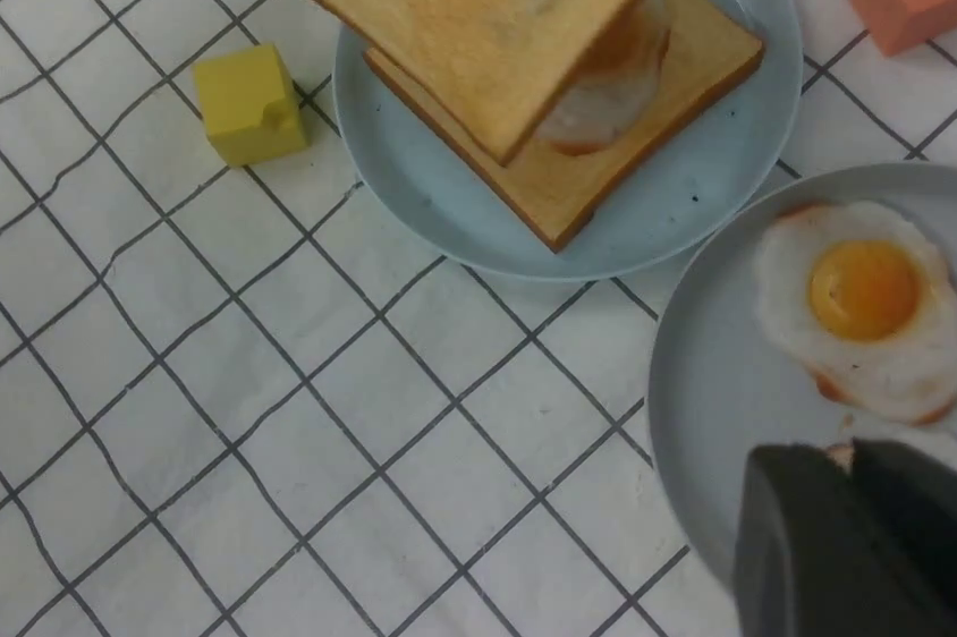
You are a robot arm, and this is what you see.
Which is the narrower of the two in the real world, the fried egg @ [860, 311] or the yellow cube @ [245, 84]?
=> the yellow cube
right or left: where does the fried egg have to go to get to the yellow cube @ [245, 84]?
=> left
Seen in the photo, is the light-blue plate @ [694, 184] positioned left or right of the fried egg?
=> left
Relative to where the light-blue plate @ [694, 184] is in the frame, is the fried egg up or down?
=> down
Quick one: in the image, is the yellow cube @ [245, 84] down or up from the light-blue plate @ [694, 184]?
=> up
